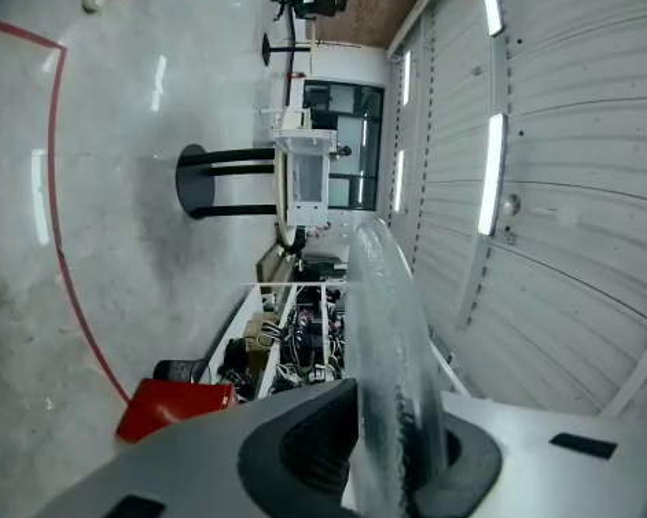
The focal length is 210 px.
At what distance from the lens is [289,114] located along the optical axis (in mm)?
1184

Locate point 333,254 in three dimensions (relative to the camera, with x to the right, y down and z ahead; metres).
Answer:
(0.269, -0.120, 5.974)

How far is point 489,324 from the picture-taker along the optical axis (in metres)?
1.949

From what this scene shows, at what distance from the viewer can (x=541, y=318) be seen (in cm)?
124.7

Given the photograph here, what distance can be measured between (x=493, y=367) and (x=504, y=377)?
0.200 meters

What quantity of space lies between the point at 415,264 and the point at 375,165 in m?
3.237

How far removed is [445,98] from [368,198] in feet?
11.138

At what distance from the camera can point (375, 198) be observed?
590.2 centimetres

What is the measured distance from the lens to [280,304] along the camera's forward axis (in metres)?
3.384

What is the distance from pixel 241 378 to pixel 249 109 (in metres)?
3.227

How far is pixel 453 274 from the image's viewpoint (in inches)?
108.20

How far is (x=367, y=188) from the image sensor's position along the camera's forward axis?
582.6 centimetres

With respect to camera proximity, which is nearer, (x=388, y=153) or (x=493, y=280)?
(x=493, y=280)

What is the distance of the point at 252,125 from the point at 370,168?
3.777 m

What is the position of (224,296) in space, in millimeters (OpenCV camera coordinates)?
(-1063, 378, 2153)

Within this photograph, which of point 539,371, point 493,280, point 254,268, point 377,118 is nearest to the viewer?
point 539,371

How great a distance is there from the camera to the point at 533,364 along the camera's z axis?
1.240 meters

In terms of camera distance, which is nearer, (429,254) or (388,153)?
(429,254)

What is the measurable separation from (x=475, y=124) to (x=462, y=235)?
160.8 cm

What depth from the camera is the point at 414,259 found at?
419.5cm

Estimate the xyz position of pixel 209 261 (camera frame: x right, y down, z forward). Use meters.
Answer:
(-1.061, 0.012, 1.873)

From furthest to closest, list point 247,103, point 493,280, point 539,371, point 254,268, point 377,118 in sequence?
1. point 377,118
2. point 254,268
3. point 247,103
4. point 493,280
5. point 539,371
